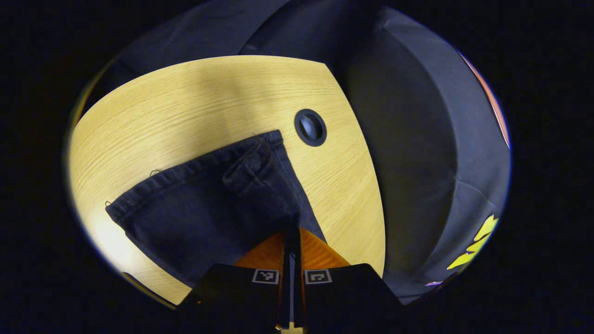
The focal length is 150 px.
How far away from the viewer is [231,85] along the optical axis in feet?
0.42

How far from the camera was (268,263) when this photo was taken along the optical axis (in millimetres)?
74

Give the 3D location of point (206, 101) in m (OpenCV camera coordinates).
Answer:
(-0.089, -0.076, 0.113)

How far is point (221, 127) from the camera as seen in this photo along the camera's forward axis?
0.12 meters

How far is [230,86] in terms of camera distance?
128mm

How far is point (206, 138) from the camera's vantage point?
0.11m

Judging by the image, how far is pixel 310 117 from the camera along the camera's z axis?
196 millimetres

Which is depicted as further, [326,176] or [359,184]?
[359,184]

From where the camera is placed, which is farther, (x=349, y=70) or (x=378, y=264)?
(x=378, y=264)

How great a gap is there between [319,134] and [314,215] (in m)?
0.12

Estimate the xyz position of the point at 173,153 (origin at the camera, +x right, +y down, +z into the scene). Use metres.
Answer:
(-0.103, -0.016, 0.092)

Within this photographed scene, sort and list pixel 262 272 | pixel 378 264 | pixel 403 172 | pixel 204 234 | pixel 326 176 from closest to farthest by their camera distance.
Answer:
pixel 262 272 → pixel 204 234 → pixel 326 176 → pixel 403 172 → pixel 378 264

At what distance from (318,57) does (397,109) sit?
236 millimetres

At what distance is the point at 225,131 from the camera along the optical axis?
12.4cm

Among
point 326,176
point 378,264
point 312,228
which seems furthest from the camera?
point 378,264

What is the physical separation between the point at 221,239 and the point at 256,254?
0.152ft

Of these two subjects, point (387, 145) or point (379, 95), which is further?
point (387, 145)

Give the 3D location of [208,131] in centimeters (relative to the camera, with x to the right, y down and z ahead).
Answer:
(-8.0, -3.9, 11.4)

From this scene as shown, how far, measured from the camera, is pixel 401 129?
0.722ft

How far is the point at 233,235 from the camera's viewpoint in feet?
0.38

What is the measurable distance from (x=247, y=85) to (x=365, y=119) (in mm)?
247

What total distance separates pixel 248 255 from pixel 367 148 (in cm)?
31.6

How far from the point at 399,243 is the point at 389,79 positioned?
0.50 metres
